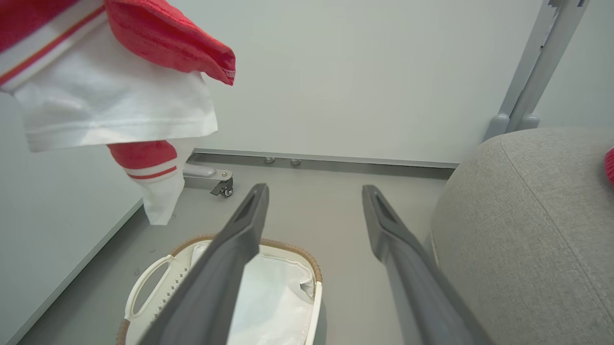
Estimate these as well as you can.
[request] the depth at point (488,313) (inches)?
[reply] 9.9 inches
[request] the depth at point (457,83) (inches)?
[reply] 21.0 inches
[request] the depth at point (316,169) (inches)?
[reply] 32.5 inches
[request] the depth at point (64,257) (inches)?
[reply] 19.1 inches
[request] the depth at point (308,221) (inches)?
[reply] 25.7 inches
